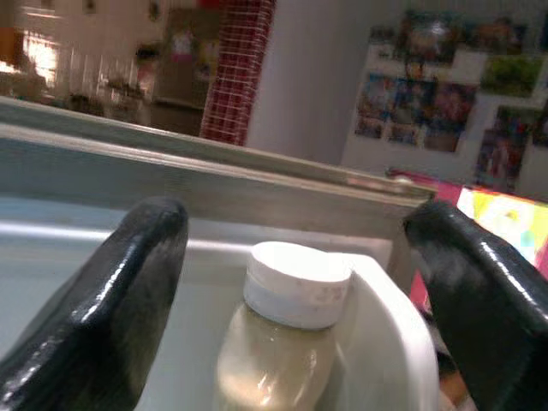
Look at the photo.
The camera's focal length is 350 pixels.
Q1. Estimate depth: point column 492, row 324. Give it in millimetres. Tell me briefly.
A1. Seen from the camera, point column 492, row 324 lies at a depth of 67 millimetres.

Q2. Estimate depth: point column 50, row 229. Give it in millimetres. Tell me briefly.
A2. Seen from the camera, point column 50, row 229 lies at a depth of 123 millimetres.

Q3. Estimate depth: point column 519, row 294. Give it in millimetres. Tell me briefly.
A3. Seen from the camera, point column 519, row 294 lies at a depth of 61 millimetres.

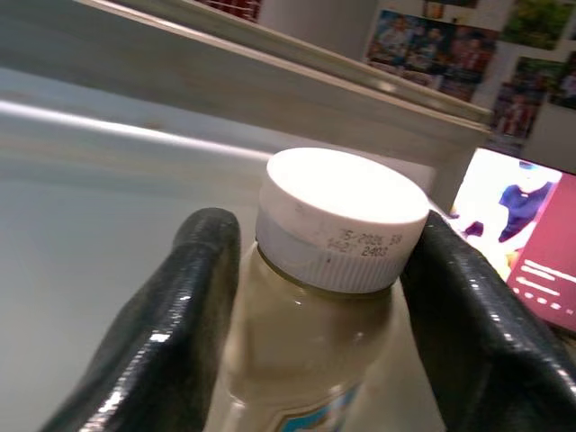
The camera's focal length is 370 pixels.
Q4. Estimate depth: point column 166, row 287. Give it in millimetres. Tell me briefly.
A4. Seen from the camera, point column 166, row 287 lies at a depth of 62 millimetres.

Q5. Estimate depth: point column 211, row 290. Give it in millimetres. Tell me briefly.
A5. Seen from the camera, point column 211, row 290 lies at a depth of 67 millimetres.

Q6. Estimate depth: point column 248, row 346. Give it in millimetres. Tell me briefly.
A6. Seen from the camera, point column 248, row 346 lies at a depth of 87 millimetres.

